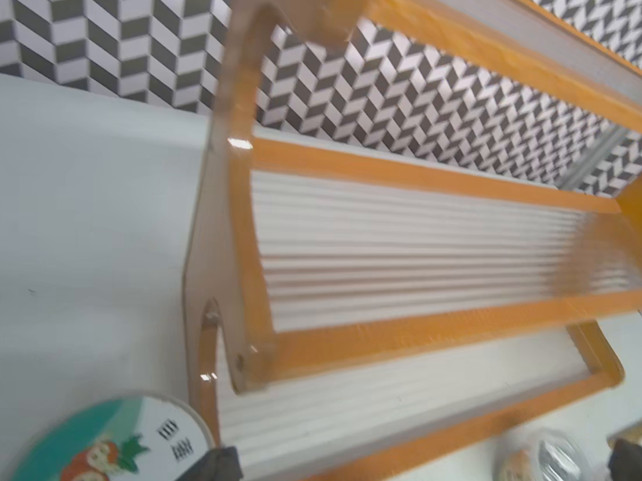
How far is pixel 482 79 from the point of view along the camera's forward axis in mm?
563

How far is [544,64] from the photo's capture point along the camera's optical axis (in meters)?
0.13

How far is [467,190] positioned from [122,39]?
1.260 ft

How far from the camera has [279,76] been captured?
504 mm

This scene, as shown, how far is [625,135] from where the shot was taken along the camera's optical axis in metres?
0.69

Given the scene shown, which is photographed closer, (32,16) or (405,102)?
(32,16)

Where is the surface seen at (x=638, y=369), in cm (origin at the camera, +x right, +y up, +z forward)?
(47.9, -18.5, 51.4)

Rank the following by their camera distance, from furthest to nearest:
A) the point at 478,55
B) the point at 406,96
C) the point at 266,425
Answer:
the point at 406,96
the point at 266,425
the point at 478,55

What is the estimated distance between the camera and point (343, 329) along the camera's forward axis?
20.0cm

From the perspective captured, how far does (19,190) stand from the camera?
37.9cm

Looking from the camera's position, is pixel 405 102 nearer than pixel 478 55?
No

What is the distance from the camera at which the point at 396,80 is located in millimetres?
538

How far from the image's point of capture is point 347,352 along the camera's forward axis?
193mm

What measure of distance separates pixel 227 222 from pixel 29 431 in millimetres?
199

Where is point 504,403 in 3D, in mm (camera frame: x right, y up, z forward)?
(202, -168, 402)

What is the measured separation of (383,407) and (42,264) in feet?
0.97

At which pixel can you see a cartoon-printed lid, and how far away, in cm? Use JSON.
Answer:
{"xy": [98, 468], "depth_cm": 20.7}

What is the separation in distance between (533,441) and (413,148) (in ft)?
1.48
